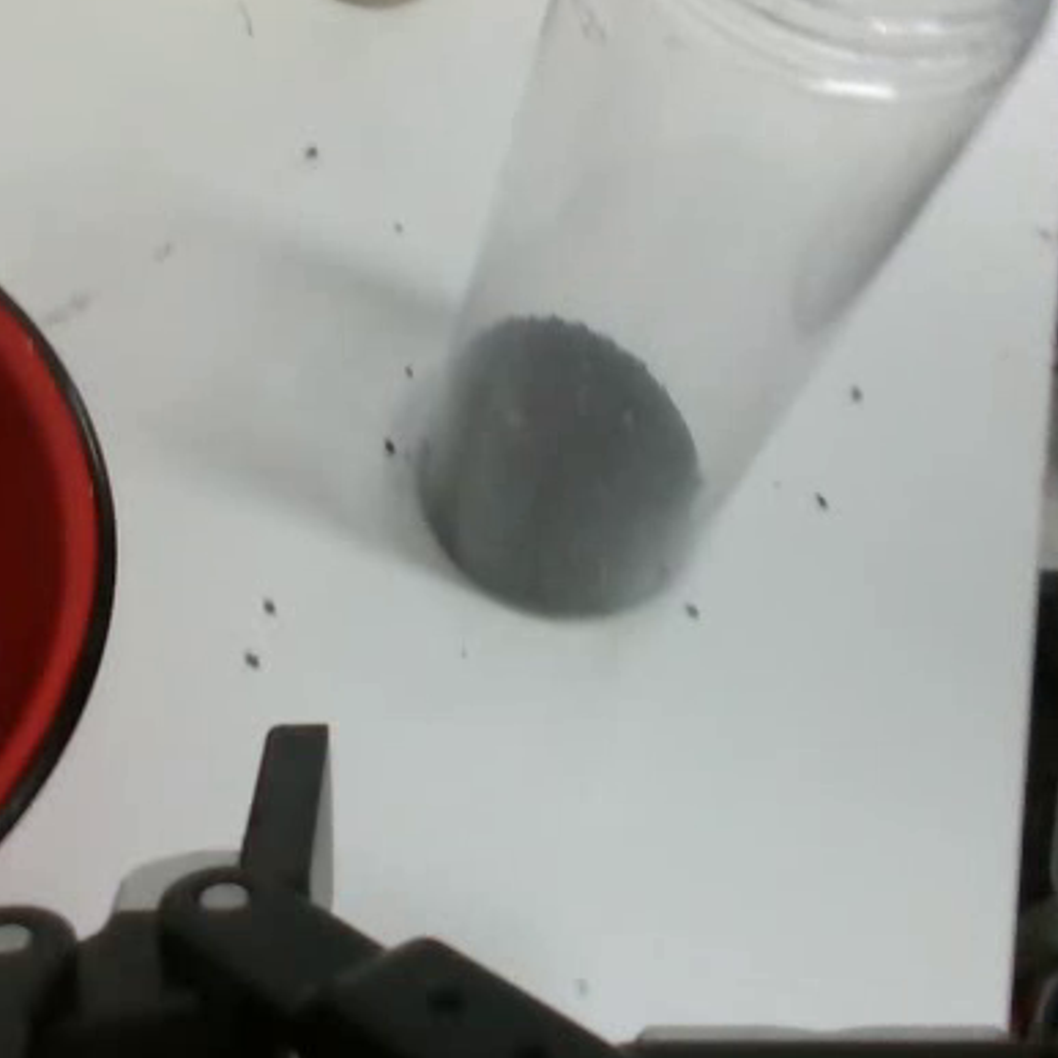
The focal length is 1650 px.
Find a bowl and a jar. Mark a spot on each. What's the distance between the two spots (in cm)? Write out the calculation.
Bowl: pixel (61, 487), depth ≈ 28.0 cm
Jar: pixel (698, 228), depth ≈ 23.7 cm
Offset in the image plane ≈ 10.6 cm
Depth offset = 28.0 - 23.7 = 4.3 cm
Distance = sqrt(offset in the image plane^2 + depth offset^2) = sqrt(10.6^2 + 4.3^2) = 11.4 cm
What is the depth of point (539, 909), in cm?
32.5
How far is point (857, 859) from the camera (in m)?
0.340
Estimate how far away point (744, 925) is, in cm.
33.0
